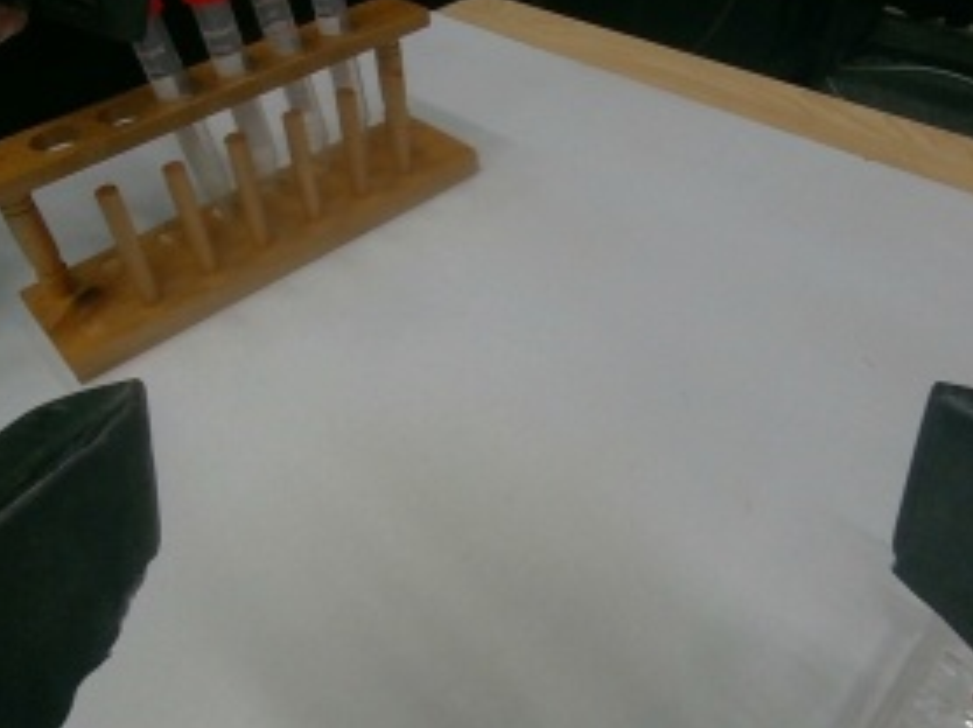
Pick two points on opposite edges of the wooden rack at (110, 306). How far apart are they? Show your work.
True size ≈ 20.7 cm
Edges: (32, 263), (404, 77)
Size in pixels = sqrt((404 - 32)^2 + (263 - 77)^2) = 416 px
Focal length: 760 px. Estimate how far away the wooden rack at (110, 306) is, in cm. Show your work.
Distance from the camera = focal length * true size / size in pixels = 760 * 20.7 / 416 = 37.8 cm
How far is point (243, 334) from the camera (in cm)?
35.4
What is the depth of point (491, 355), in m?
0.333
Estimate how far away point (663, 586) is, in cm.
25.1
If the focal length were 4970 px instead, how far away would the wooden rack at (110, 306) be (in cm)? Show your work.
Distance from the camera = focal length * true size / size in pixels = 4970 * 20.7 / 416 = 247.3 cm
